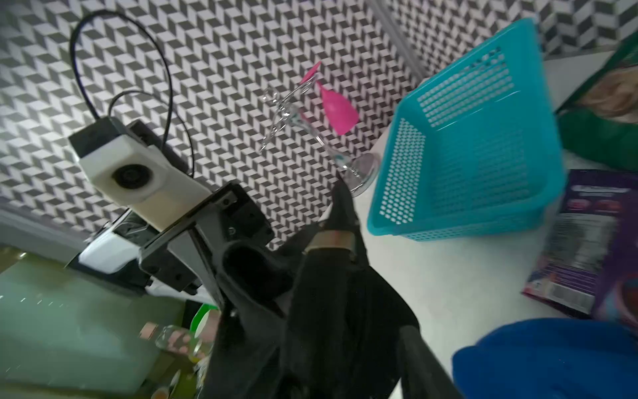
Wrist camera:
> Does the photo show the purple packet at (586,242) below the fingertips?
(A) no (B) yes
A
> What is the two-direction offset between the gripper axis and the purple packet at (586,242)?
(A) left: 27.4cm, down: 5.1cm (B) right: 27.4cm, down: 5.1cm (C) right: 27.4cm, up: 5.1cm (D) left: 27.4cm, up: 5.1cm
B
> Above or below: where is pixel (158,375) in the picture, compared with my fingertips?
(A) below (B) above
A
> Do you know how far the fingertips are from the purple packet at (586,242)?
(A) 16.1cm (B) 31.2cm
B
